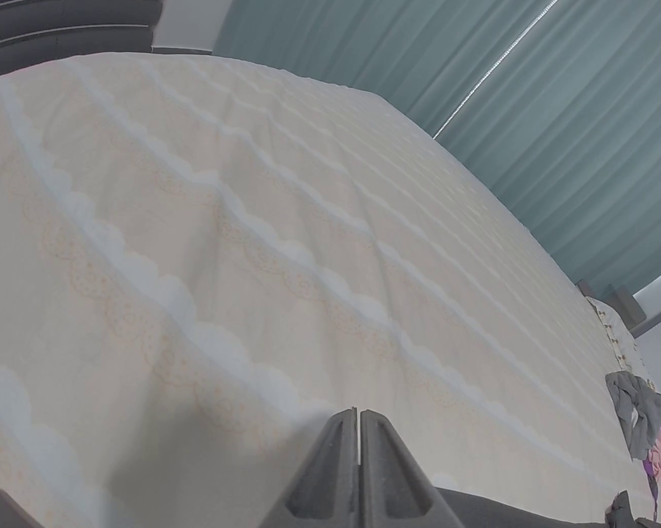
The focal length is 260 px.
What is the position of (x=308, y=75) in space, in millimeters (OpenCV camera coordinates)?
(-156, -1142, 1419)

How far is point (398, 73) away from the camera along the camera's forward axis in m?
1.21

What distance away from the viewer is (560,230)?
3.928ft

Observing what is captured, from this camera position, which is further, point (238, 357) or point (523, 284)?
point (523, 284)

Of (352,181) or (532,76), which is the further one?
(532,76)

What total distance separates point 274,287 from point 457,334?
15.6cm

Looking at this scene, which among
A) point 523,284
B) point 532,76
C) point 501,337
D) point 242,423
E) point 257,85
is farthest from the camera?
point 532,76

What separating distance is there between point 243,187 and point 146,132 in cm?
9.5

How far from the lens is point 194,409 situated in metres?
0.09

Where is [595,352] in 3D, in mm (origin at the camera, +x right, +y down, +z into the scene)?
(734, 236, 487)

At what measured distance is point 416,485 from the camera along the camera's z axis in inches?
1.99

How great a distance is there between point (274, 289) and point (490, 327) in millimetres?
226

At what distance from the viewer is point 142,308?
3.94 inches

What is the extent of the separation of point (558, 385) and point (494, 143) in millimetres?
1336

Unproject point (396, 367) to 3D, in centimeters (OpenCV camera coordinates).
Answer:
(3.9, 6.2, 14.6)

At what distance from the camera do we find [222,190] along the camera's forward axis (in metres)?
0.17

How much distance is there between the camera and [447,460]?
4.68 inches

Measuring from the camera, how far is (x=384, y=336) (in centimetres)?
15.8

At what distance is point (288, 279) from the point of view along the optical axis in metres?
0.15

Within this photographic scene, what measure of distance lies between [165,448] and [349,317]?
114 millimetres

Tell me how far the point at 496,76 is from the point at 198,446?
160.9 centimetres

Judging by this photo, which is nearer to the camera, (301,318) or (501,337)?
(301,318)

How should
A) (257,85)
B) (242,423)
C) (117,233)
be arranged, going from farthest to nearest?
(257,85), (117,233), (242,423)
